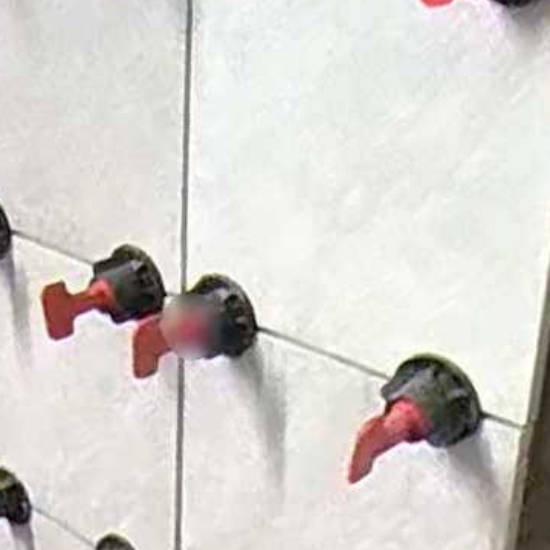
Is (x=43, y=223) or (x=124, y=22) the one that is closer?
(x=124, y=22)

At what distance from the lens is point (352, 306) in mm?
378

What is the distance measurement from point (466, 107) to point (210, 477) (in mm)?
208

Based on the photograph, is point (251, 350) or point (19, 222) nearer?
point (251, 350)

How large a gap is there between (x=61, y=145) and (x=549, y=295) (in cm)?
22.9

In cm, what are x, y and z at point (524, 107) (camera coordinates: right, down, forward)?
(7.4, -5.0, 31.9)

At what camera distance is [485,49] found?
31.8cm

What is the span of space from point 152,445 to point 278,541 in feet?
0.239

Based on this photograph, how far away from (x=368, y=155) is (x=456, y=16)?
5.9 centimetres

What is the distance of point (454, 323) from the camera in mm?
354

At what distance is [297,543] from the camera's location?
437mm

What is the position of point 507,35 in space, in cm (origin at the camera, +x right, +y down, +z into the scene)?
(6.7, -6.9, 31.1)

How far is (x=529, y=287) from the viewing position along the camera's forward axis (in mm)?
334

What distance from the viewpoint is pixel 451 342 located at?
0.356 meters

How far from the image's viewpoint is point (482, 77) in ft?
1.058

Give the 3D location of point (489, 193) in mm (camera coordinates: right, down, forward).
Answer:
(66, -26, 335)

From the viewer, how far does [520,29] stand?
0.309 metres

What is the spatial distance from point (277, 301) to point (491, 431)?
92mm

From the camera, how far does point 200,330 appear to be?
1.336 ft

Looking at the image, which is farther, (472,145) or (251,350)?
(251,350)

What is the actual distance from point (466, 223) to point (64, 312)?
6.63 inches

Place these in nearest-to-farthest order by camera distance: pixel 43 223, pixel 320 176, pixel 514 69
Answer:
pixel 514 69
pixel 320 176
pixel 43 223

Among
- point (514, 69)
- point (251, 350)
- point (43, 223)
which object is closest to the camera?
point (514, 69)
